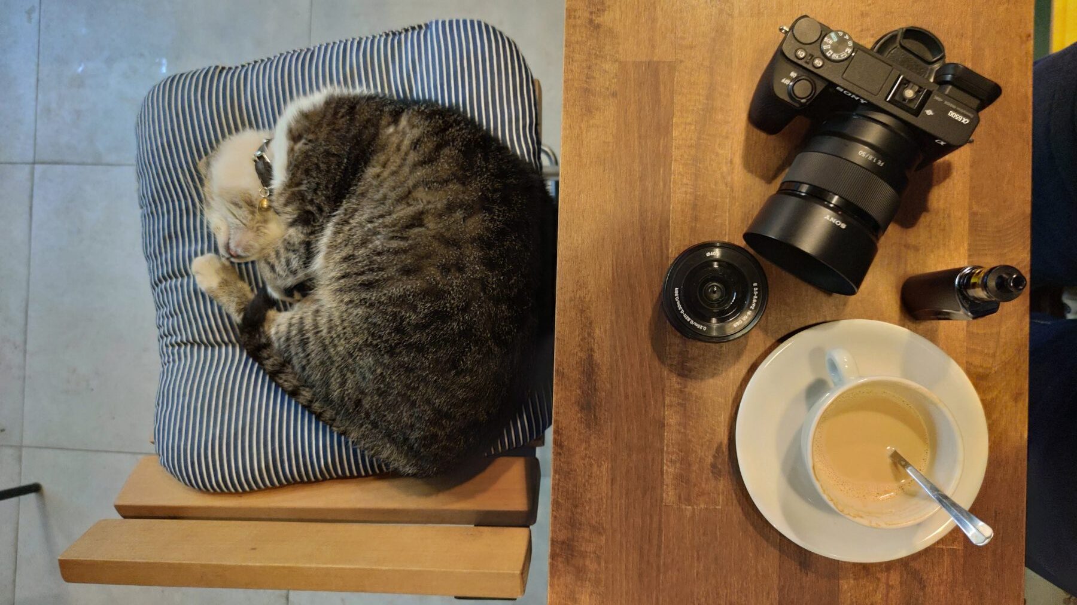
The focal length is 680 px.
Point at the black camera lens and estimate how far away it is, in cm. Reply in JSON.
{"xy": [837, 200], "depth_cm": 37.6}
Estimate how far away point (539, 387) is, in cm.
60.4
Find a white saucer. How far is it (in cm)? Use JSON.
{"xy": [790, 410], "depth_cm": 41.5}
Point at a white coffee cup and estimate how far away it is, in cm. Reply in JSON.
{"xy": [936, 442], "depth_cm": 38.2}
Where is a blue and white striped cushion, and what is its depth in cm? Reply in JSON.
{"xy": [198, 334], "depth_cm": 64.0}
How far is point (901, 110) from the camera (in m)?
0.37
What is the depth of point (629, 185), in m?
0.44
